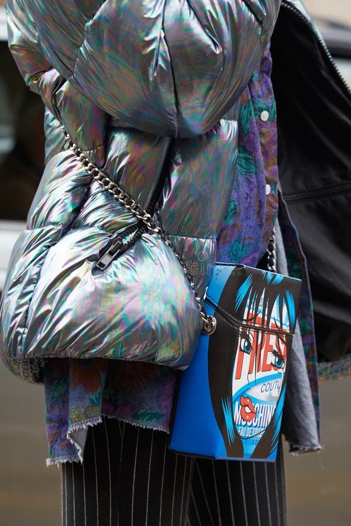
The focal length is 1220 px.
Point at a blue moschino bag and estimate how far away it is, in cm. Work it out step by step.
Position in the image: (238, 369)
Endpoints: (217, 458), (262, 270)
Span in pixels = sqrt((262 - 217)**2 + (458 - 270)**2) = 193 px
Physical span ~ 24.1 cm
Depth = focal length * physical span / span in pixels = 1220 * 24.1 / 193 = 152.3 cm
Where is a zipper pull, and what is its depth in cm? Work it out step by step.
Position in the image: (110, 254)
Endpoints: (97, 267), (122, 241)
Span in pixels = sqrt((122 - 97)**2 + (267 - 241)**2) = 36 px
Physical span ~ 4.3 cm
Depth = focal length * physical span / span in pixels = 1220 * 4.3 / 36 = 145.7 cm
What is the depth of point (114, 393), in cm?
151.0
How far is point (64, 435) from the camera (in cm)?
149.7
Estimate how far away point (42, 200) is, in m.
1.502
